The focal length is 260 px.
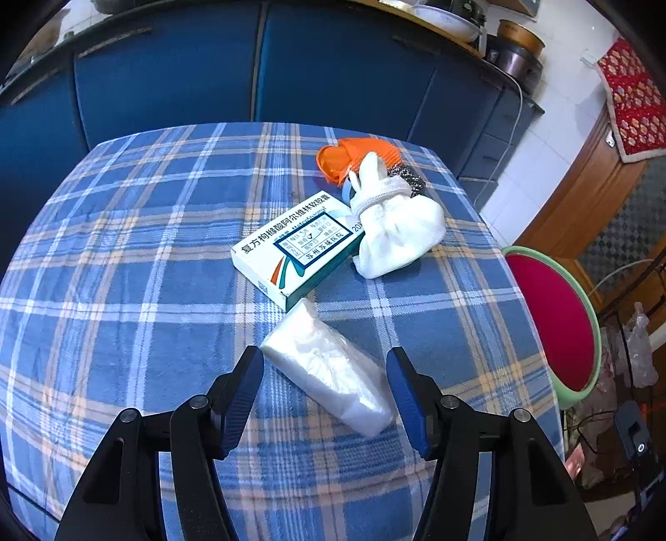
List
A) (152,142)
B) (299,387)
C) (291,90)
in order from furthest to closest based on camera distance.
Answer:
(291,90) → (152,142) → (299,387)

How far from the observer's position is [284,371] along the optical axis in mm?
117

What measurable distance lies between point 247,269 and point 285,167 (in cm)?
14.2

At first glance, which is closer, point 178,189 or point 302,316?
point 302,316

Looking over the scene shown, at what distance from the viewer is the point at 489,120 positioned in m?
0.687

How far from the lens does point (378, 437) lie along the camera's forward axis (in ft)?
0.385

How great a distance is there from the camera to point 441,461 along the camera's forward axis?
51 millimetres

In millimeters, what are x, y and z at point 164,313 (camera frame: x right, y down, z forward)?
(-101, 18, 136)

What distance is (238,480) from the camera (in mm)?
93

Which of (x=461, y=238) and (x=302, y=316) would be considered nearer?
(x=302, y=316)

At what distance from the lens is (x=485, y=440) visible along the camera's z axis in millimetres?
59

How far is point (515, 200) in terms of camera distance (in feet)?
3.371

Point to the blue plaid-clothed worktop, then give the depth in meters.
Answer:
[125, 291], 0.137 meters

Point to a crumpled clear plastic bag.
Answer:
(329, 368)

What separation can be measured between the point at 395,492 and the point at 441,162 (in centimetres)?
39.8

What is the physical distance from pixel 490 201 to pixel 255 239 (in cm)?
147.6

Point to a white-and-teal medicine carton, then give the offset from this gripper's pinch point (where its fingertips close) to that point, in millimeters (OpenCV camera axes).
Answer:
[296, 244], offset (-19, -60, 27)

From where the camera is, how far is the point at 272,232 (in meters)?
0.161

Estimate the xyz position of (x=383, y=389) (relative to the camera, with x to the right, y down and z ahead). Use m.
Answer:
(0.026, 0.048, 0.109)

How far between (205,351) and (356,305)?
0.096 metres
